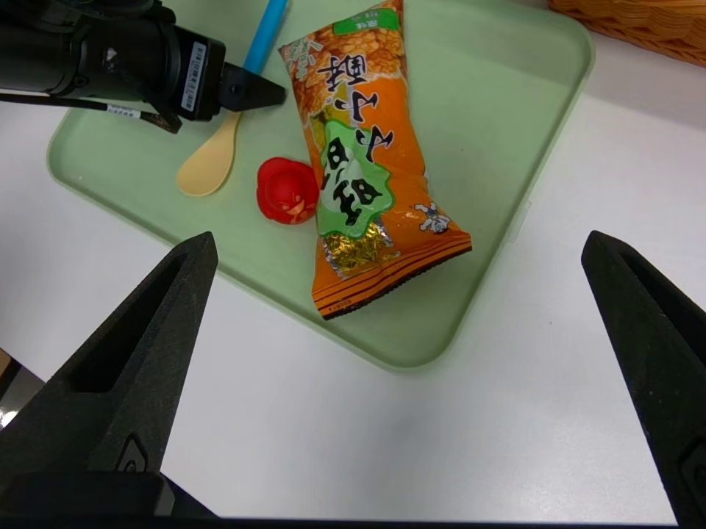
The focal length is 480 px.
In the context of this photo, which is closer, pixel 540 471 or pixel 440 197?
pixel 540 471

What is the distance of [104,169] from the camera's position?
407 millimetres

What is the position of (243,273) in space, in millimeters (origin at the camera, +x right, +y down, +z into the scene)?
(-81, 7, 352)

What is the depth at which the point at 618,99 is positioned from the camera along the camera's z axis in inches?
12.43

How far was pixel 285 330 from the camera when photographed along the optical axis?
0.336m

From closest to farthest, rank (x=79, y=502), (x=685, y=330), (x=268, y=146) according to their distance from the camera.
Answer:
(x=79, y=502)
(x=685, y=330)
(x=268, y=146)

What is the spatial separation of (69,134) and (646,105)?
0.461m

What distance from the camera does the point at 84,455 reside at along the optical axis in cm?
6.4

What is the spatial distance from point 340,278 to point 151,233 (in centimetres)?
16.9

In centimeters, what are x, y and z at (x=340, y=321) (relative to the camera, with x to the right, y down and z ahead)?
(-0.8, 3.9, 32.6)

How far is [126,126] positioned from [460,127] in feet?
0.926

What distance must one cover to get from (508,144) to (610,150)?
65 mm

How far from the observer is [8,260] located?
41.3 centimetres

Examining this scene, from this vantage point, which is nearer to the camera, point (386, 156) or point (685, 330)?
point (685, 330)

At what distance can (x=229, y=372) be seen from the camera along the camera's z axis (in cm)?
33.9

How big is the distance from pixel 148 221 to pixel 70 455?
35.0 cm

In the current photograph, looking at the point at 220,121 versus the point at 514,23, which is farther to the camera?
the point at 220,121

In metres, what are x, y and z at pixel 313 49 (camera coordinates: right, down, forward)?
(-0.027, -0.147, 0.325)

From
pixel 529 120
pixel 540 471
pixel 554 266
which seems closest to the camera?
pixel 540 471

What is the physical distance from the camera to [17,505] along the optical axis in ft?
0.187

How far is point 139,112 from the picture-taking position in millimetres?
313

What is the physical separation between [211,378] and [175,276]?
26.1cm

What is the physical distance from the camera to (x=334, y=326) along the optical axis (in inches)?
12.84
